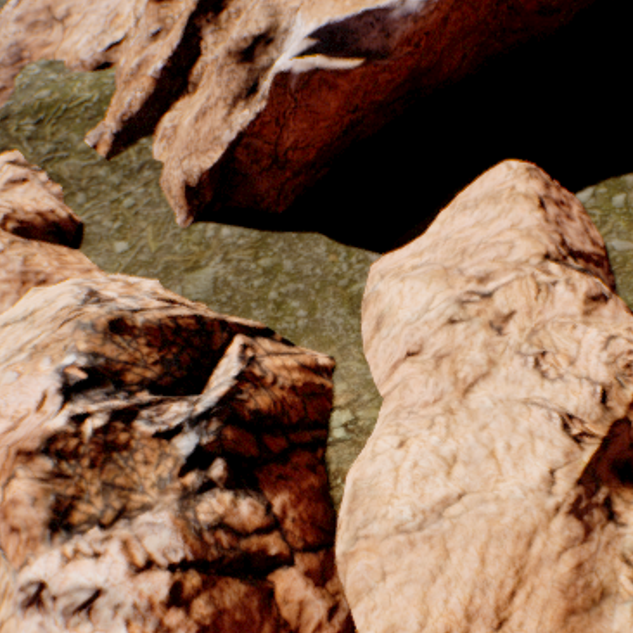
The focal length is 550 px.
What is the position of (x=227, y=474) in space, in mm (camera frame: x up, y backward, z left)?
(-4224, -14501, 2285)

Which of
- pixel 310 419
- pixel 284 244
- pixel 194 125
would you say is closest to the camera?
pixel 310 419

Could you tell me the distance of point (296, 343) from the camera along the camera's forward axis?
22.4 m

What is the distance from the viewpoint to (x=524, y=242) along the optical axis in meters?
19.6

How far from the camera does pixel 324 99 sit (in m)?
24.4

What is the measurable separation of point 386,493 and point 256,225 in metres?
15.5

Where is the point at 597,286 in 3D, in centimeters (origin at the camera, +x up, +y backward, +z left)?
(97, -1758, -932)

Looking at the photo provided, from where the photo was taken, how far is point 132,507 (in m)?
14.1

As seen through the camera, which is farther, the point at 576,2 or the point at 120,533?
the point at 576,2

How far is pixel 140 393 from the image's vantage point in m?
16.5

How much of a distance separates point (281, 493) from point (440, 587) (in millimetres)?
4993

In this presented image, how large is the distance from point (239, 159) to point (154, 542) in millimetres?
18094

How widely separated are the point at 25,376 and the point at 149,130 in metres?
18.8

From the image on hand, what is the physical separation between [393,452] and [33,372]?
33.9 ft

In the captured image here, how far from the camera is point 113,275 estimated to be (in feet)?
86.6

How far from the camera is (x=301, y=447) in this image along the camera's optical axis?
54.9ft

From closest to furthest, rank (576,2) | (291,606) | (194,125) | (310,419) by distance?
1. (291,606)
2. (310,419)
3. (194,125)
4. (576,2)

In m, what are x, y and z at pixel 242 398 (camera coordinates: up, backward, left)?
(-2.47, -16.23, 2.04)

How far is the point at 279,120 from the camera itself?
24.6 metres

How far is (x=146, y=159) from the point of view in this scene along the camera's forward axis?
30929 mm

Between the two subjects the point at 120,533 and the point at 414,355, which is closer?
the point at 120,533

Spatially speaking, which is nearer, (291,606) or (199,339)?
(291,606)

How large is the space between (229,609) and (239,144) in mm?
19614
